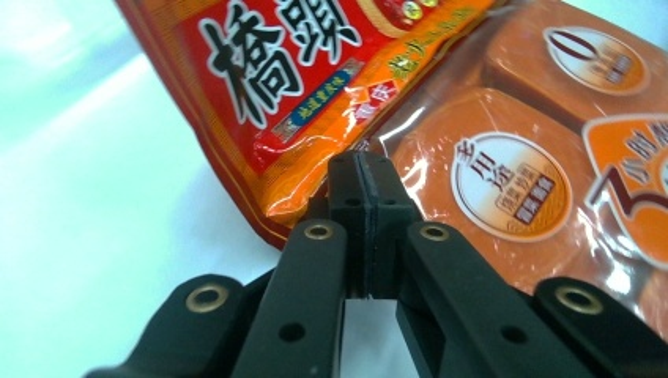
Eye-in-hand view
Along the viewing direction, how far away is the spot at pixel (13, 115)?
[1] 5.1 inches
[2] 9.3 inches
[1]
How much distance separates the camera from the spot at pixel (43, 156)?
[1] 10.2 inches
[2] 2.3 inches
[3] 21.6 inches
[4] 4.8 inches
[4]
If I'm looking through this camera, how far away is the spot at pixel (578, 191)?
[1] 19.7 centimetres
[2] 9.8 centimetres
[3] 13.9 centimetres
[2]
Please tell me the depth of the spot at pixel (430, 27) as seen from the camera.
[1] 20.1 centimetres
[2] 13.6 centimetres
[2]
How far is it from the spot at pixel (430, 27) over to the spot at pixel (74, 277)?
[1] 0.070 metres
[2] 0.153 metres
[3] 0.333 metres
[2]
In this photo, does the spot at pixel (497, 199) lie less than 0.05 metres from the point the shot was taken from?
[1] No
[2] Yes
[1]
